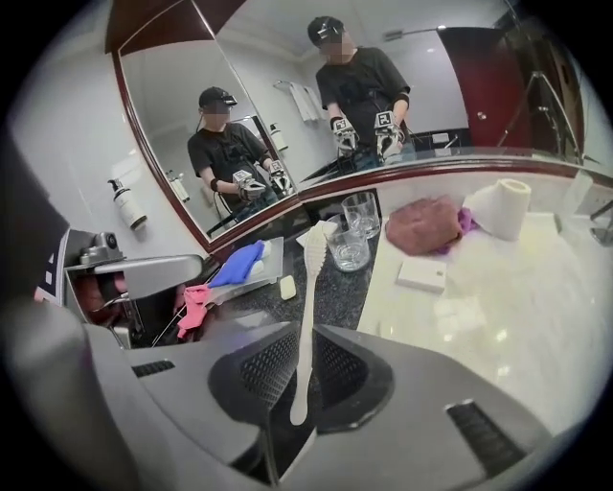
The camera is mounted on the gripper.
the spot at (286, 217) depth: 18.7 in.
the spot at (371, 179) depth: 12.3 in.
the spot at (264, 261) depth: 14.8 in.
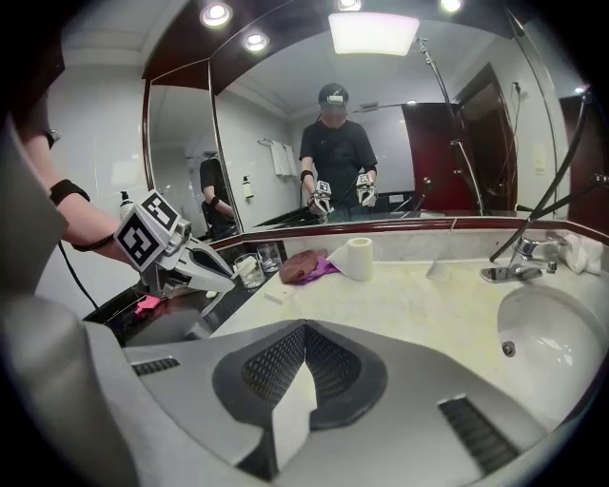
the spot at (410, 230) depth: 13.9 in.
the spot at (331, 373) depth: 2.7 in.
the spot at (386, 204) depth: 87.0 in.
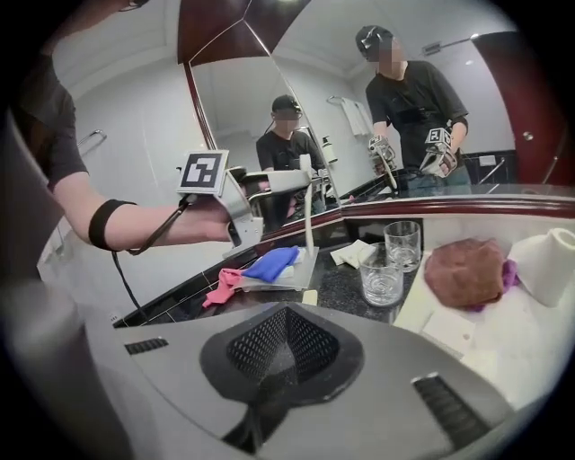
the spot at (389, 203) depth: 11.2 in.
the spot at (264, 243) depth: 21.7 in.
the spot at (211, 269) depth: 19.5 in.
